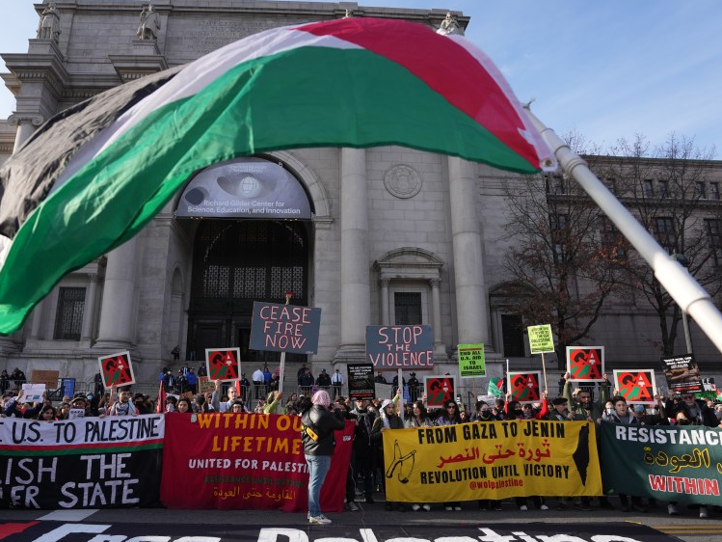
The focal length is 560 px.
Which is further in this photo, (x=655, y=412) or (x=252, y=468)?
(x=655, y=412)

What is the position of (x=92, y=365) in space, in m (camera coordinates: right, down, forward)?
(-12.45, 4.35, 24.90)

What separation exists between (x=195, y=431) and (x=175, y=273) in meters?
23.3

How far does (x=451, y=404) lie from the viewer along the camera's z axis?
36.4ft

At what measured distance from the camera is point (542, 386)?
83.2 ft

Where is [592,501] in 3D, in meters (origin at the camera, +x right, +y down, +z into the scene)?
(4.07, 4.08, 10.31)

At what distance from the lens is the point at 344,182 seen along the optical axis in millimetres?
29099

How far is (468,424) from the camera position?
10167 millimetres

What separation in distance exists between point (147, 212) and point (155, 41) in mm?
31903

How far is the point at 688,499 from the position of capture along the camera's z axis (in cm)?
970

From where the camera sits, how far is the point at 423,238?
2974 cm

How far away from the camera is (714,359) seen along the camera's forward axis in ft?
131

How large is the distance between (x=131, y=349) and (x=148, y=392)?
281 cm

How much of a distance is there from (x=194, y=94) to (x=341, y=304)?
77.0 ft

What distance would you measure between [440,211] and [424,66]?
26.1 meters

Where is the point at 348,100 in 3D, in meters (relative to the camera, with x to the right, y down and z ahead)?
(-0.10, -1.31, 4.34)

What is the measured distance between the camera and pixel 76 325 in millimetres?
27660

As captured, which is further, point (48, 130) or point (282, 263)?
point (282, 263)

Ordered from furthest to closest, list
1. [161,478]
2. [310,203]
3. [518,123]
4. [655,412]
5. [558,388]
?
[310,203] → [558,388] → [655,412] → [161,478] → [518,123]

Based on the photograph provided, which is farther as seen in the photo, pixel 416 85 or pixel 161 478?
pixel 161 478

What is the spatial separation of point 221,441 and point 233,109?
274 inches

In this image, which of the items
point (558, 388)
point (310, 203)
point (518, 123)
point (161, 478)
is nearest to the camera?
point (518, 123)

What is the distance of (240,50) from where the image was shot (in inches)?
175
